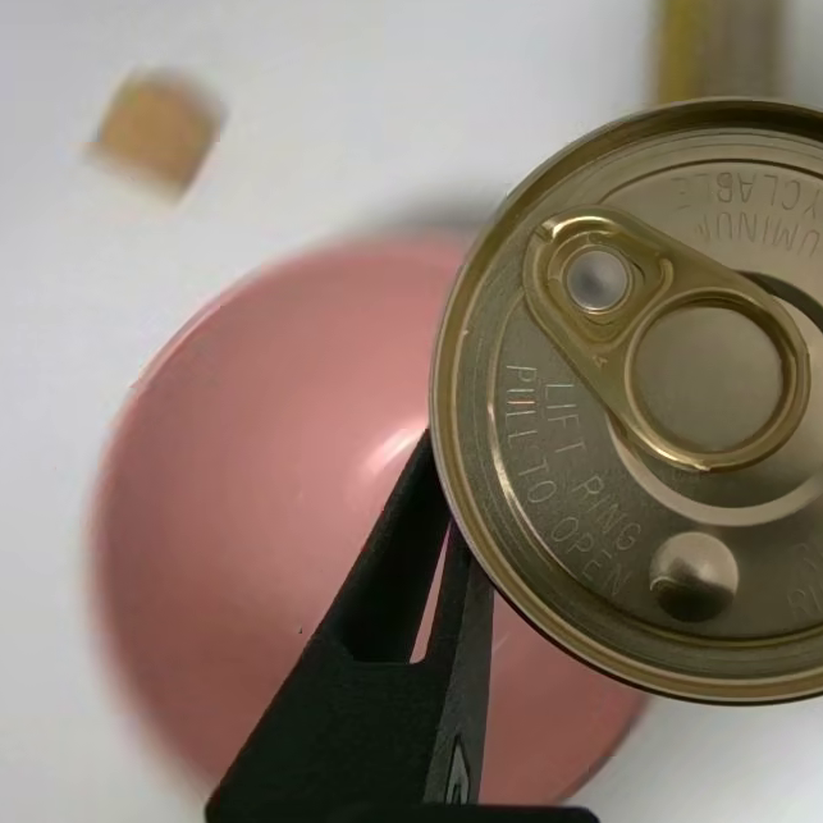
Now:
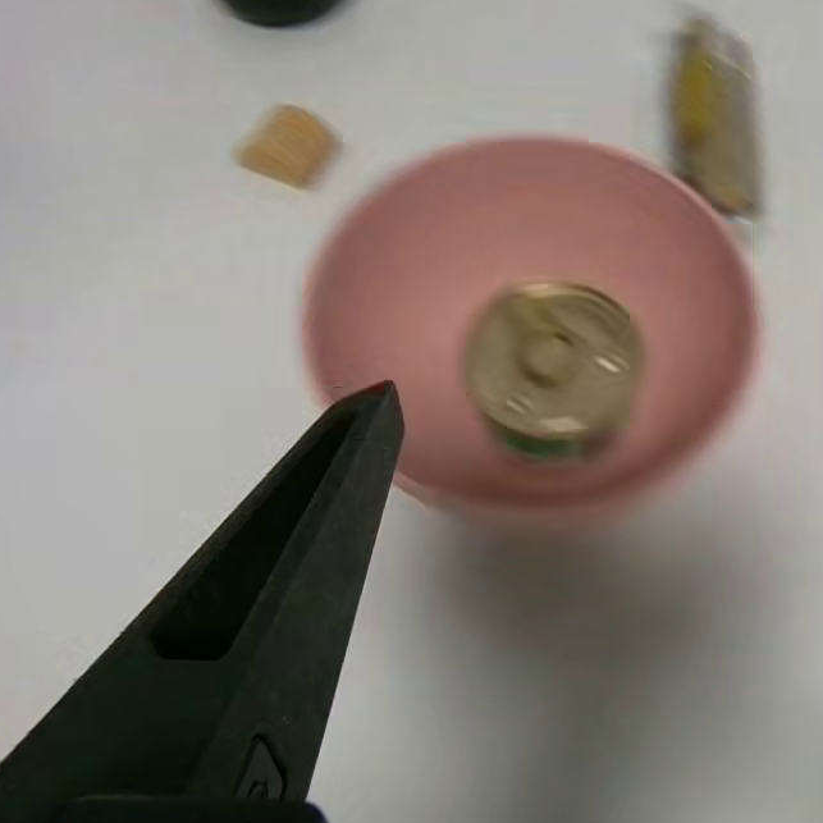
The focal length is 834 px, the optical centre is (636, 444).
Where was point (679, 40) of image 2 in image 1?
out of view
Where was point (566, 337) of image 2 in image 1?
hidden
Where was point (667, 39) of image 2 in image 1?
out of view
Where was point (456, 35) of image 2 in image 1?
out of view
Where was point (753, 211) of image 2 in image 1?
hidden
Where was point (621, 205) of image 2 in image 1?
hidden
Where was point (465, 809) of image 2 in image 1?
out of view
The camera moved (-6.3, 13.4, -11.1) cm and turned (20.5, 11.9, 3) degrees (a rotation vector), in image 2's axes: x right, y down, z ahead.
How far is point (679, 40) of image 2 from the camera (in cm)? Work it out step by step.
Match in image 1: out of view, so can't triangulate
Depth by eye ~ 45.3 cm
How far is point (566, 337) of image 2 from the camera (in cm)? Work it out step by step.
Match in image 1: hidden, so can't triangulate
Depth by eye ~ 31.2 cm
